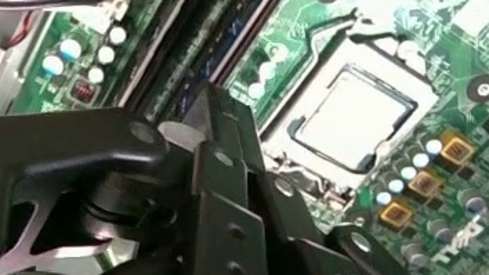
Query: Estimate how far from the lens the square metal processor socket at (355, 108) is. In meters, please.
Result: 0.212 m
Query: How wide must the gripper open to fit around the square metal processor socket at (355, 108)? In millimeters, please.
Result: 55 mm
